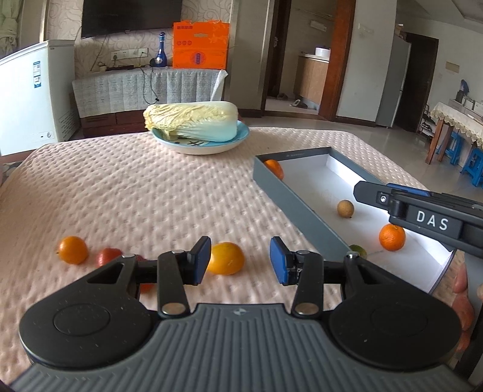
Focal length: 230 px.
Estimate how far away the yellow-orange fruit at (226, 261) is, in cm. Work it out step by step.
Real span ~ 3.2 cm
Edge pixels: (223, 275), (231, 242)
Apparent span = sqrt((231 - 223)**2 + (275 - 242)**2) = 34 px
Distance = focal length * real span / apparent span = 230 * 3.2 / 34 = 21.6 cm
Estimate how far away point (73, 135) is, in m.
1.492
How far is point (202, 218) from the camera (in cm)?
27.4
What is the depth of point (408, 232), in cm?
27.3
